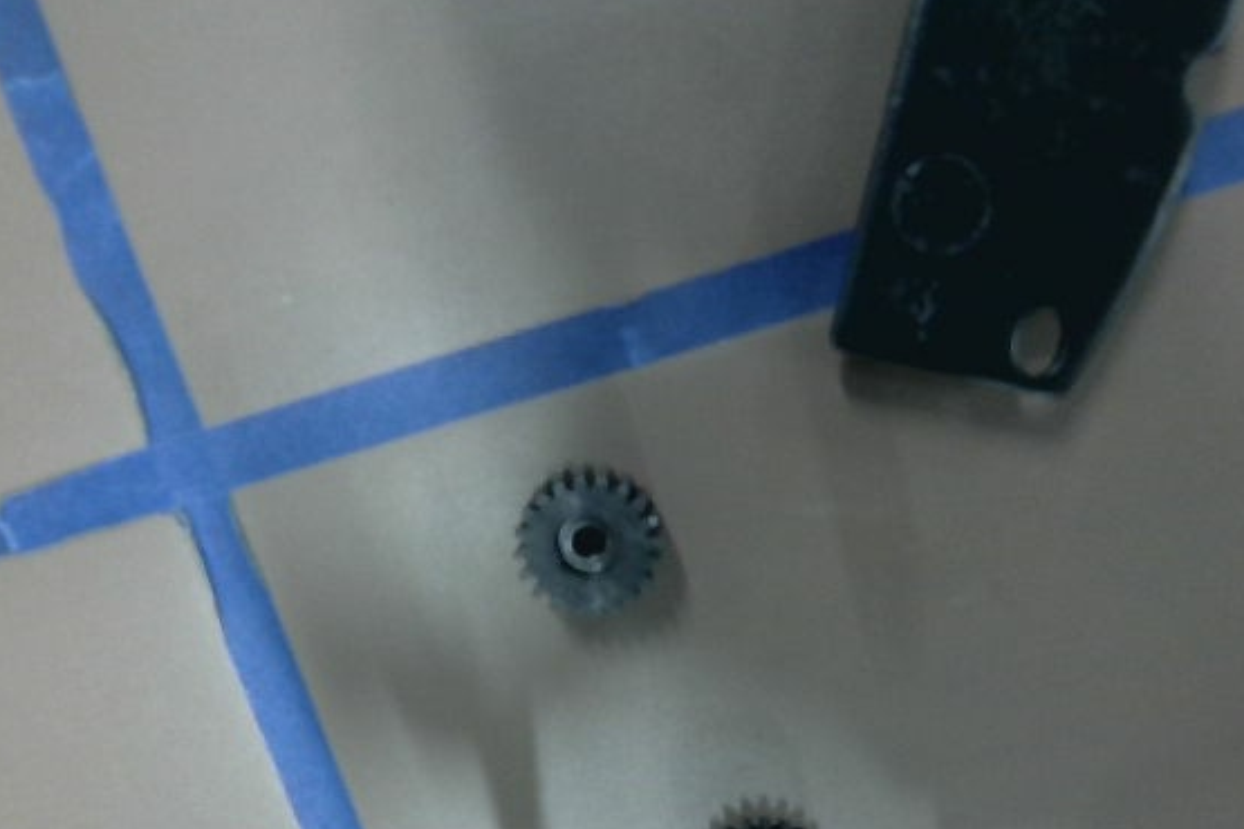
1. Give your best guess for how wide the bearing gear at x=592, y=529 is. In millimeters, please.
Roughly 21 millimeters.
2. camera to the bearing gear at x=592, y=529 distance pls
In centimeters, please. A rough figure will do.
Roughly 15 centimeters from the viewpoint.
